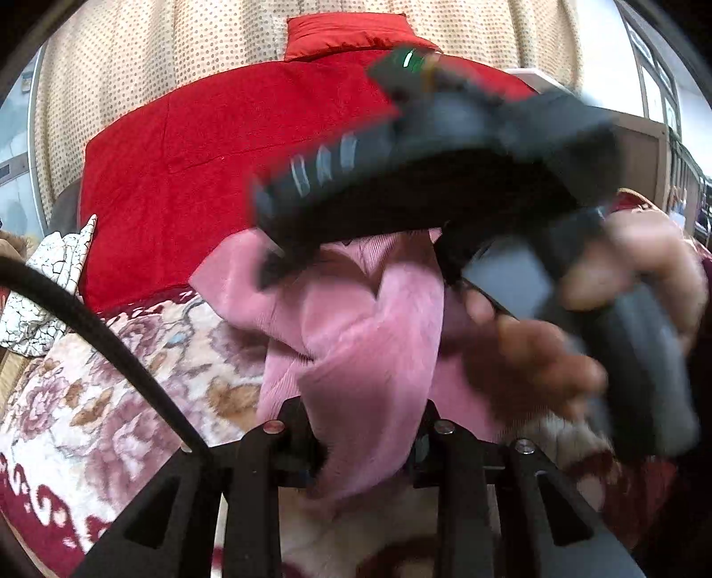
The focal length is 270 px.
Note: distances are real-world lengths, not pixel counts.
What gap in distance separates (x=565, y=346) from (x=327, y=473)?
0.085m

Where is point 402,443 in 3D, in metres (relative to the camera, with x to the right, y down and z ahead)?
(0.014, 0.041, 0.074)

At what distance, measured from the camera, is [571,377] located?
2.57 inches

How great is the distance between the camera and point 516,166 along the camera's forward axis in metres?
0.053

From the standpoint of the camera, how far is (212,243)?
1.395ft

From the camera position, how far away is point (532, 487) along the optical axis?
4.7 cm

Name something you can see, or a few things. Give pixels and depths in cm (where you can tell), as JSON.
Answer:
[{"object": "pink corduroy garment", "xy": [370, 320]}, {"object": "black cable", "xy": [111, 356]}, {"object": "large red quilt", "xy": [222, 156], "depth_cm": 43.2}, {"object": "floral blanket", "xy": [111, 378]}]

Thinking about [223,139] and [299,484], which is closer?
[299,484]

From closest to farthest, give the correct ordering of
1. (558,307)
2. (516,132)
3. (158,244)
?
(516,132), (558,307), (158,244)

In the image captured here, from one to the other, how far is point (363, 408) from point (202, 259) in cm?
45.2

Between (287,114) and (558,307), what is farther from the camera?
(287,114)

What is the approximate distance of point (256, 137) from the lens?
0.439m

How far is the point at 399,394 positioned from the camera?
0.077 meters

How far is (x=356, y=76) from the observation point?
44.9 centimetres

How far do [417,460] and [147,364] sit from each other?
28.4cm

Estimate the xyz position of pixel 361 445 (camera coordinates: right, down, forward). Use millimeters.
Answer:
(2, 40, 72)

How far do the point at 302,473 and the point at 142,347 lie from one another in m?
0.308

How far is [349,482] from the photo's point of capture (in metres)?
0.071
